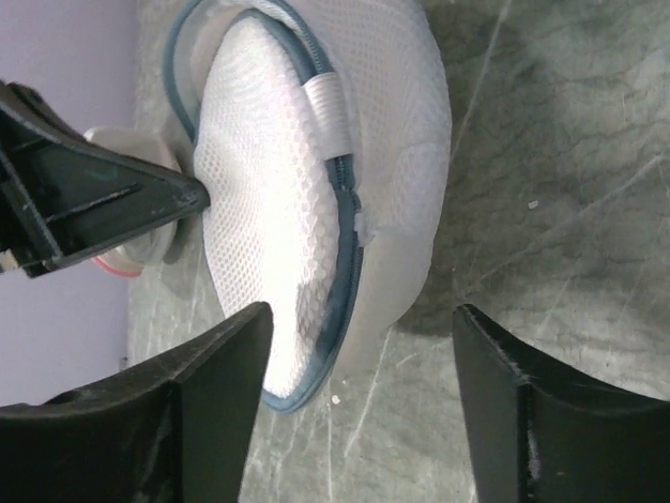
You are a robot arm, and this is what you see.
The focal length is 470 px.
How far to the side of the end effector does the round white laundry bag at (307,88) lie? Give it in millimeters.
Left: 18 mm.
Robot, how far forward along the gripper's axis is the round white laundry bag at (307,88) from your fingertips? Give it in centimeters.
Around 5.6 cm.
